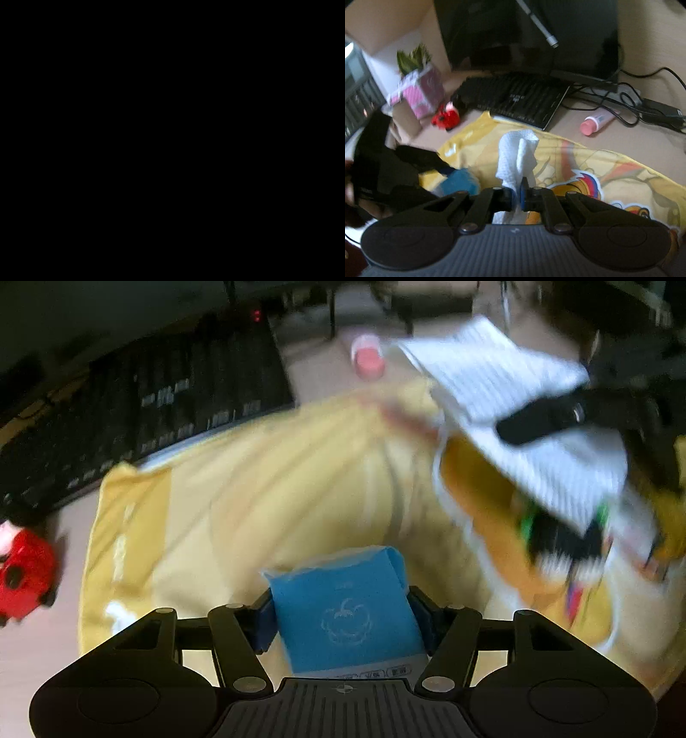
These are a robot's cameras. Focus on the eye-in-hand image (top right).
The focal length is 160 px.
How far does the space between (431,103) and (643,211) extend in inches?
25.86

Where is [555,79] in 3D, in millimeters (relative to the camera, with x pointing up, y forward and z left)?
(154, 354, -99)

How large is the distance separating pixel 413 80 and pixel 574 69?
507mm

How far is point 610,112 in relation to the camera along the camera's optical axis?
28.2 cm

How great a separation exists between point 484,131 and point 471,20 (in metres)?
0.352

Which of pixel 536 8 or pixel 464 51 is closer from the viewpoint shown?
pixel 536 8

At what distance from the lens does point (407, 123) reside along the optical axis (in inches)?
17.40

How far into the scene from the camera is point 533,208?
9.5 cm

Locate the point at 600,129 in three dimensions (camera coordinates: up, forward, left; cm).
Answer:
(2.8, 27.1, -16.2)

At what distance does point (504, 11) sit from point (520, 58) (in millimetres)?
129

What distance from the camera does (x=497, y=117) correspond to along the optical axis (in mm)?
386

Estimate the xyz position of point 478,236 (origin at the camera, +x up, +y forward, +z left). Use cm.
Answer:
(-3.2, 4.7, 1.3)

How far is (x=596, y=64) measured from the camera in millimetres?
215

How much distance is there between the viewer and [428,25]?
2.523 ft

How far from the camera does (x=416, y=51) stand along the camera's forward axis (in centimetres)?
75.4

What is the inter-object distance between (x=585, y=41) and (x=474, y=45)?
1.202 ft

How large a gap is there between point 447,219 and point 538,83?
0.364 metres

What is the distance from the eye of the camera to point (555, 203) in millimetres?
79

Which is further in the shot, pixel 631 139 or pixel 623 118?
pixel 623 118

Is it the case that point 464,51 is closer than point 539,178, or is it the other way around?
point 539,178

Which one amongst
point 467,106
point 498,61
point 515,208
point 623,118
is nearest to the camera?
point 515,208

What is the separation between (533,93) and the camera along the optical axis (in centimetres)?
35.2

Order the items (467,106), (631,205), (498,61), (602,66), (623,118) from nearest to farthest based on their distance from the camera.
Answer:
1. (631,205)
2. (602,66)
3. (623,118)
4. (498,61)
5. (467,106)
